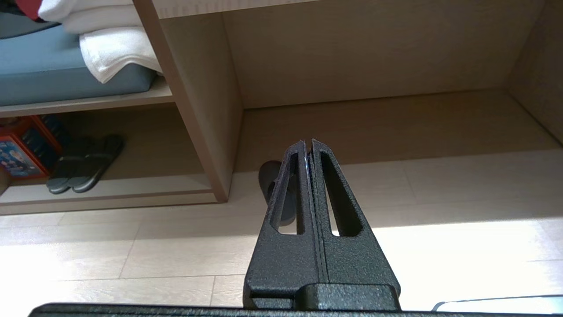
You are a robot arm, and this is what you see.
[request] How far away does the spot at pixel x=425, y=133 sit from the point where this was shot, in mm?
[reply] Approx. 1091 mm.
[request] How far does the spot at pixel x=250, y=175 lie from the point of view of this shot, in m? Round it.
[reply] Approx. 1.04 m.
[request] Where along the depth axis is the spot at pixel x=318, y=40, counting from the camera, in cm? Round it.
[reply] Approx. 110 cm.
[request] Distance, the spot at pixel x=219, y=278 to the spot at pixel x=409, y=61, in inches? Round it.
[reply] Approx. 42 in.
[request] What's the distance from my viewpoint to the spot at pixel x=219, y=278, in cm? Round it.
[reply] Approx. 79 cm.
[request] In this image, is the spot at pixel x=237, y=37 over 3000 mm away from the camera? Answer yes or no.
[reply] No.
